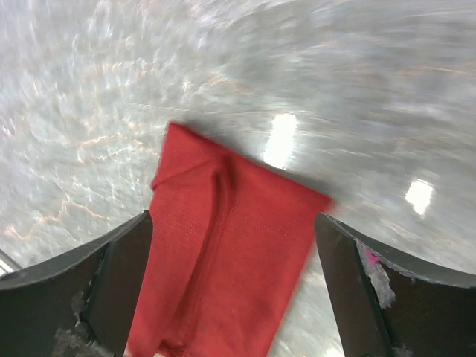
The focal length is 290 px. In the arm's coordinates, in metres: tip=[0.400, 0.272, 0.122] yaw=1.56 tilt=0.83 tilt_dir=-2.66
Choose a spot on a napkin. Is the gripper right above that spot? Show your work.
Napkin: pixel (224, 260)
Going straight down, the gripper lands at: (289, 187)
Gap right in the picture ≈ -0.067 m
Gap up in the picture ≈ -0.081 m
Picture right, in the arm's axes = (cos(yaw), sin(yaw)) = (cos(1.56), sin(1.56)) = (0.011, 1.000)
Picture up, in the arm's axes = (-sin(yaw), cos(yaw)) = (-1.000, 0.011)
Move = gap right · picture right + gap up · picture up = -0.067 · (0.011, 1.000) + (-0.081) · (-1.000, 0.011) = (0.080, -0.068) m
New position = tip + move = (0.400, 0.272) + (0.080, -0.068) = (0.480, 0.204) m
Distance to move = √(0.080² + (-0.068)²) = 0.105 m
Lined up (within 0.02 m)? 0.105 ≥ 0.02, so no
